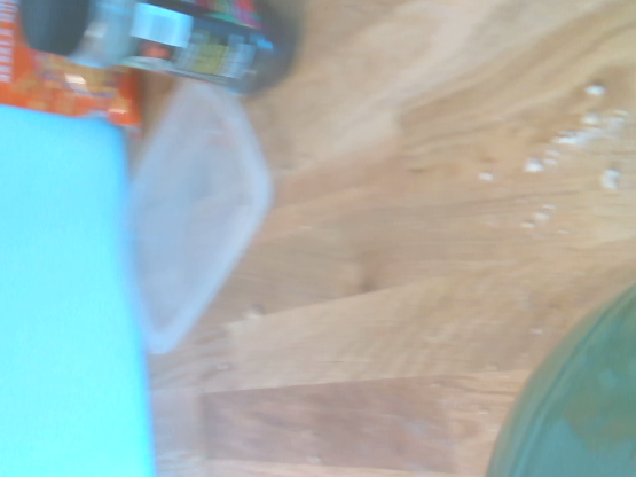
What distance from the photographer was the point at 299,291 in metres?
0.438

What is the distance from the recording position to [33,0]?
36.1 centimetres

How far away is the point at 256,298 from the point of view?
0.472 m

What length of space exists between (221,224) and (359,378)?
0.162 metres

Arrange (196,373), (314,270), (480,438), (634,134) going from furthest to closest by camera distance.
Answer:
(196,373), (314,270), (480,438), (634,134)

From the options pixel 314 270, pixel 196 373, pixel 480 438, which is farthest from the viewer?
pixel 196 373

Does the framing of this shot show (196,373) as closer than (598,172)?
No

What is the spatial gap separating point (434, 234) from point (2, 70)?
0.371 m

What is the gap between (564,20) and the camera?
11.86 inches

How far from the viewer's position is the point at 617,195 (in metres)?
0.284

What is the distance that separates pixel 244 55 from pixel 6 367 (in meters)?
0.306

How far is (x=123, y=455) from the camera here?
57.4 centimetres

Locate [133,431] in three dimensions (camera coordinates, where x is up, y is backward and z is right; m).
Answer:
(-0.161, -0.584, -0.154)

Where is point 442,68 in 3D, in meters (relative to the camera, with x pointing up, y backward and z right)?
(0.086, -0.351, 0.063)

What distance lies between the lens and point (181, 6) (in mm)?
382

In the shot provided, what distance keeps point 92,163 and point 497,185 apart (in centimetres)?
40.4

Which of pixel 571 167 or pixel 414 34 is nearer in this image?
pixel 571 167

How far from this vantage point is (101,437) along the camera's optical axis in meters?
0.566

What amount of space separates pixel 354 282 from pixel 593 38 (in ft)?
0.590

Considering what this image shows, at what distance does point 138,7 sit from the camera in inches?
14.34

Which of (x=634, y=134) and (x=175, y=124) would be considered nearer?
(x=634, y=134)

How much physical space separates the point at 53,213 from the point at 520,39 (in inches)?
16.36

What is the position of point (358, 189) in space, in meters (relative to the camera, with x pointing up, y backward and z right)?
(0.028, -0.397, 0.023)
